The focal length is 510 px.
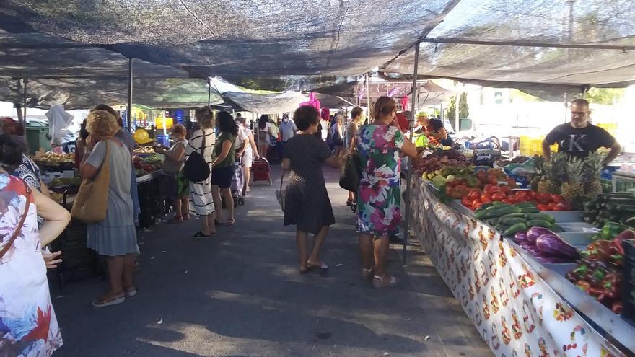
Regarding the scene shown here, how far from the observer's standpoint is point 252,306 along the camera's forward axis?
4.91 m

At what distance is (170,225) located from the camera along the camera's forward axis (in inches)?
337

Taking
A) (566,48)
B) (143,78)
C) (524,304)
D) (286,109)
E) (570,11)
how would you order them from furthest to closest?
(286,109) → (143,78) → (566,48) → (570,11) → (524,304)

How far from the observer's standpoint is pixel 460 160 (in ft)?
26.7

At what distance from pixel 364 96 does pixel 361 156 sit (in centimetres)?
1371

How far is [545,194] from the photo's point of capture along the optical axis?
15.6ft

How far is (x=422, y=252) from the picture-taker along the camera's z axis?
22.8 ft

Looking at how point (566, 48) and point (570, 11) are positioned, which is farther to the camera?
point (566, 48)

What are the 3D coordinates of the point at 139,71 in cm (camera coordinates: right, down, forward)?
(-317, -192, 916)

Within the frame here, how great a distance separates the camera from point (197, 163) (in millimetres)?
7055

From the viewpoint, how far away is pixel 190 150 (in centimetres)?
718

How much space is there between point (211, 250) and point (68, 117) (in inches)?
324

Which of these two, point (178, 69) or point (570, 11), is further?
point (178, 69)

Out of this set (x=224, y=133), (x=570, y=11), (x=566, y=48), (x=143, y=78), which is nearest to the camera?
(x=570, y=11)

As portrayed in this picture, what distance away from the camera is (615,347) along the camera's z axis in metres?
2.08

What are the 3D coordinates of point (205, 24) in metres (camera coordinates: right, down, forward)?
(-0.93, -1.27, 4.26)

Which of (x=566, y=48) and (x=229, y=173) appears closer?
(x=566, y=48)

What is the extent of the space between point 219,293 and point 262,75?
539 centimetres

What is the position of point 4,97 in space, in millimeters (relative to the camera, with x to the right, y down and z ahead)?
(-7453, -1926, 12242)

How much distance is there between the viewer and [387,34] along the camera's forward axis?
214 inches

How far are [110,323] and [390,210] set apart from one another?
9.31ft

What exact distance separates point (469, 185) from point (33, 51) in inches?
230

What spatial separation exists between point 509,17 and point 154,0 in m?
3.23
